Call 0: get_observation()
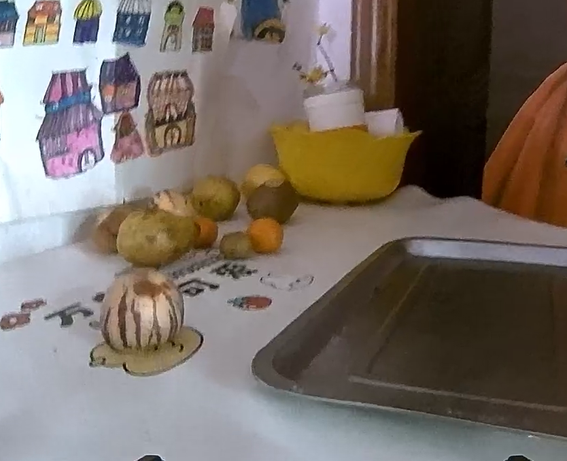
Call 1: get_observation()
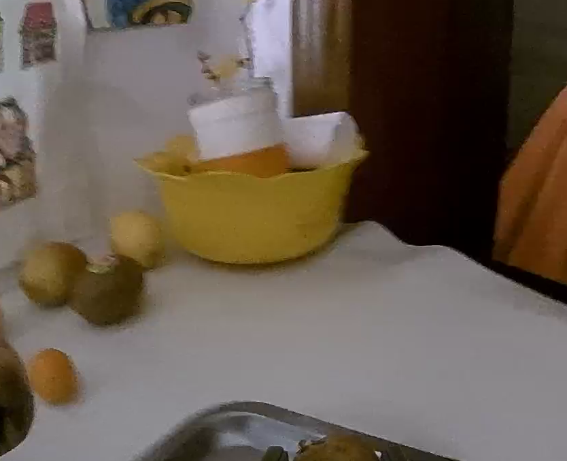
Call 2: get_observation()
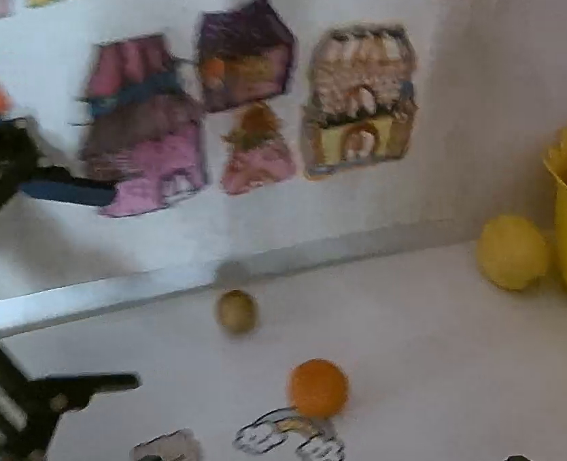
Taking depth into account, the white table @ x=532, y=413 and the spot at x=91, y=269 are 0.295 m apart.
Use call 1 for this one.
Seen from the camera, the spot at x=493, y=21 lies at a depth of 0.585 m.
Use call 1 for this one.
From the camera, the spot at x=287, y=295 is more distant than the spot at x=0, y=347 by 0.256 m.
